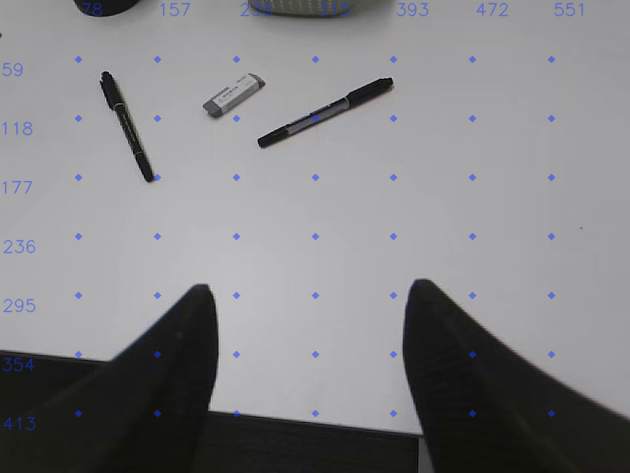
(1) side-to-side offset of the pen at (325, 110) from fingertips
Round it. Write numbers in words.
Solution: right by two centimetres
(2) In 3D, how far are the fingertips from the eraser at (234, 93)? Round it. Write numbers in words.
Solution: thirty-six centimetres
